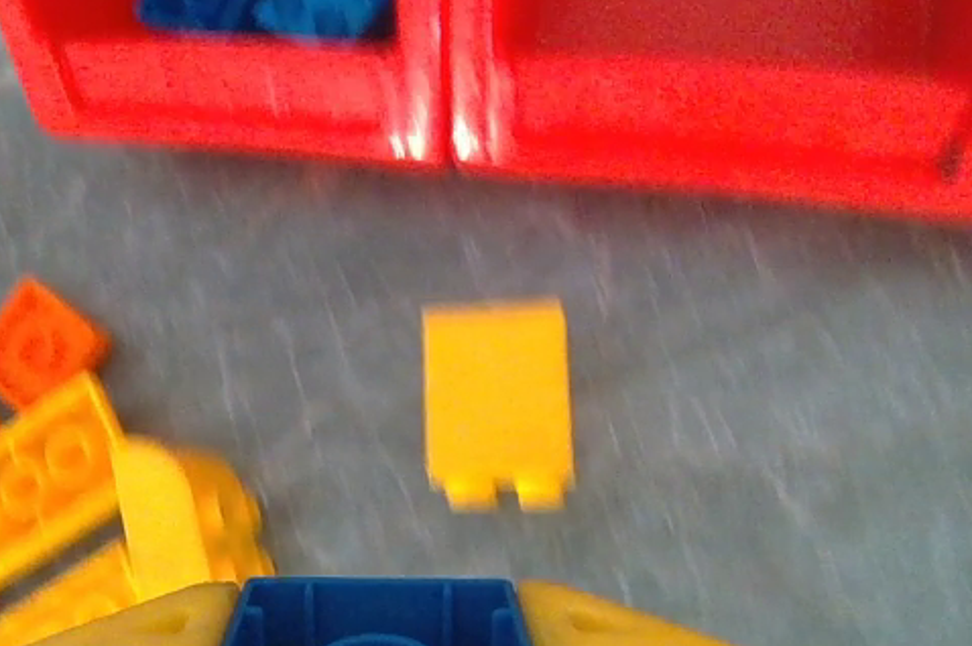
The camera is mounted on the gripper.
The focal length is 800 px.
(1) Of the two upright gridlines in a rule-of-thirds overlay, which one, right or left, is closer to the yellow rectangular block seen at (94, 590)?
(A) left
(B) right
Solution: (A) left
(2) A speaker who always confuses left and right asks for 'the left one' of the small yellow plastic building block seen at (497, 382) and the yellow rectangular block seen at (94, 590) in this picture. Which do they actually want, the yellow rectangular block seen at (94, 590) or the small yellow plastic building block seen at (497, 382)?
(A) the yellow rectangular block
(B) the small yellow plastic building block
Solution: (B) the small yellow plastic building block
